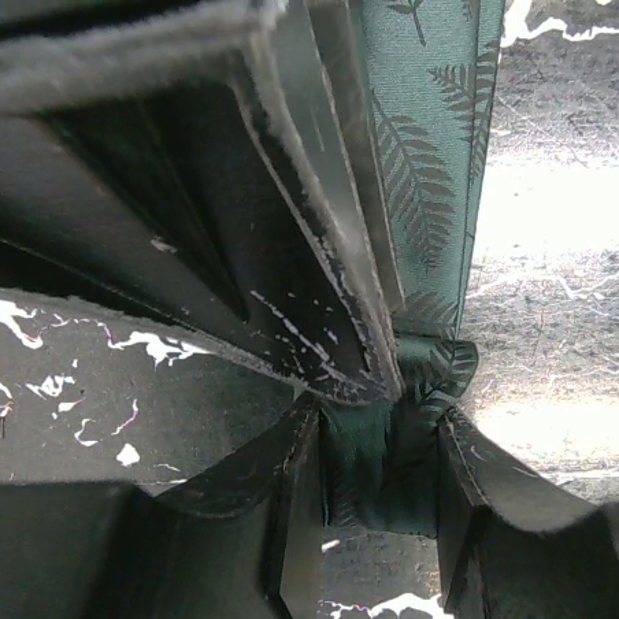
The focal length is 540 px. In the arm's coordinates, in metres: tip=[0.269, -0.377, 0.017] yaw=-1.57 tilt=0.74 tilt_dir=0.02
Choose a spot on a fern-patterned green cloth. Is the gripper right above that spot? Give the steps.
Fern-patterned green cloth: pixel (433, 48)
Spot straight below the gripper: (384, 402)
Offset right in the image ≈ 0.012 m
Offset up in the image ≈ 0.093 m
Image right, in the arm's axes = (cos(yaw), sin(yaw)) = (cos(-1.57), sin(-1.57)) = (0.001, -1.000)
Image up, in the arm's axes = (-sin(yaw), cos(yaw)) = (1.000, 0.001)
Move = offset right × image right + offset up × image up = 0.012 × (0.001, -1.000) + 0.093 × (1.000, 0.001) = (0.093, -0.012) m
Target = tip + move = (0.269, -0.377) + (0.093, -0.012) = (0.362, -0.389) m
Distance to move = √(0.093² + (-0.012)²) = 0.094 m
Lined up (within 0.02 m)? 0.094 ≥ 0.02, so no
